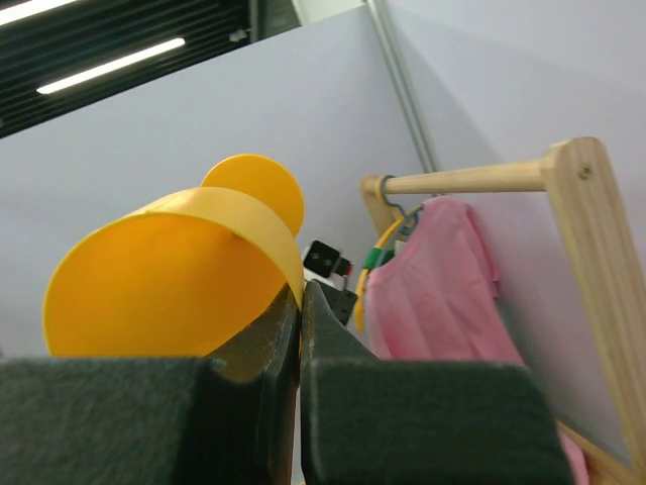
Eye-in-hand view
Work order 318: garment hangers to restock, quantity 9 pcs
Compute the depth of the point at [293, 68] in camera coordinates. (in centimeters) Digits only.

84.1

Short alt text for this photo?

Gripper near a pink garment on a rack

How far into the scene is the point at [225, 387], counting from the camera (centimeters)? Digits only.

4.2

Does the spot at [474, 180] sit beyond the 21 cm mark from the camera?

Yes

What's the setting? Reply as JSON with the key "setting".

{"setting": "indoor space with plain pale walls"}

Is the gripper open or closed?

Closed, or nearly so

Kindly provide the distance between the point at [618, 329] and the spot at [474, 180]. (in centimeters) Digits only.

18.5

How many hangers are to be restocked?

9 pcs

